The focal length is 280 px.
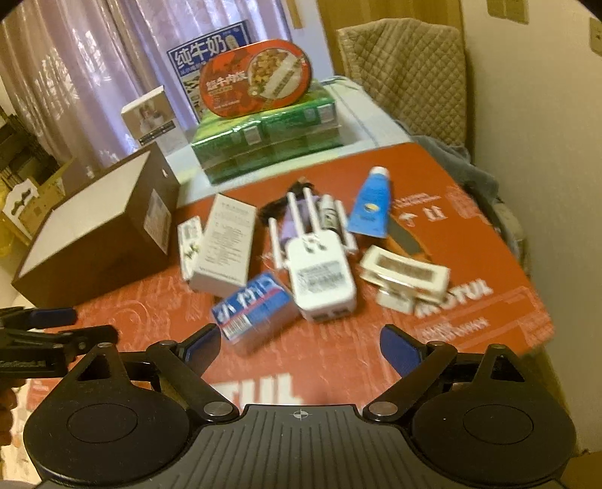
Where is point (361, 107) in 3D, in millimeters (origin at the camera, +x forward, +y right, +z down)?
(597, 148, -370)

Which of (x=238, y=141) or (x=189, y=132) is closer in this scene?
(x=238, y=141)

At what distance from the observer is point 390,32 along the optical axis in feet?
1.947

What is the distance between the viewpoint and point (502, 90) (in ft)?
1.940

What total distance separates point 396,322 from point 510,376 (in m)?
0.202

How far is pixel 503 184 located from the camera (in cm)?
78.1

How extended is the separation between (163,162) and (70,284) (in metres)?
0.292

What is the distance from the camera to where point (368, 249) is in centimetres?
32.4

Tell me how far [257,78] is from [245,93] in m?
0.037

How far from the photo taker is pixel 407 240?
0.981 ft

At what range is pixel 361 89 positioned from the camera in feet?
2.197

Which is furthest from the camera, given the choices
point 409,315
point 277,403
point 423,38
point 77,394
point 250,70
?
point 423,38

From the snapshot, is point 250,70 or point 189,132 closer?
point 250,70

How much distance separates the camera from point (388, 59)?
64.7 centimetres

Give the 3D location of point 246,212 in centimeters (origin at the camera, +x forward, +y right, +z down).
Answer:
(38.0, -7.4, -6.6)

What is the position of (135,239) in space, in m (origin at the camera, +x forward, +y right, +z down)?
(0.348, -0.231, -0.029)

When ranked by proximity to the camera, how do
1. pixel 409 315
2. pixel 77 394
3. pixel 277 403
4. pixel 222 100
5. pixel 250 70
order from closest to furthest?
pixel 77 394 < pixel 277 403 < pixel 409 315 < pixel 250 70 < pixel 222 100

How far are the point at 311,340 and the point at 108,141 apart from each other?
1974mm

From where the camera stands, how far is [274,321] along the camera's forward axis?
277 mm

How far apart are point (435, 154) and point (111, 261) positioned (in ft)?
2.626

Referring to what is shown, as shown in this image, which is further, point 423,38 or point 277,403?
point 423,38

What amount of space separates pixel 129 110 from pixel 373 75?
694mm

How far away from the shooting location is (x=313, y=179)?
0.452m
